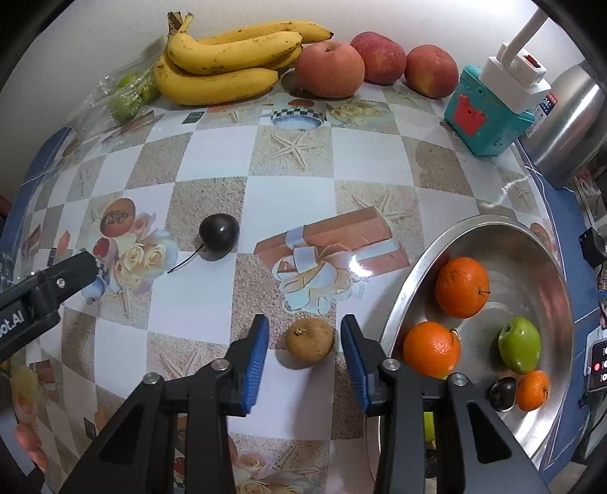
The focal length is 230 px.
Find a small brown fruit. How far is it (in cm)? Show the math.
Location: (309, 343)
Opposite edges: (292, 323), (327, 355)
Apparent span = sqrt((327 - 292)**2 + (355 - 323)**2) = 47 px
Physical span ~ 2.6 cm
Distance from the camera = focal length * physical span / apparent span = 230 * 2.6 / 47 = 12.7 cm
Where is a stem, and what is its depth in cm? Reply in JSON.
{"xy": [192, 255], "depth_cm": 15.3}
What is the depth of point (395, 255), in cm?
15.2
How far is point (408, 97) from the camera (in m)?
0.213
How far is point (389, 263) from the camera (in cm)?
15.1
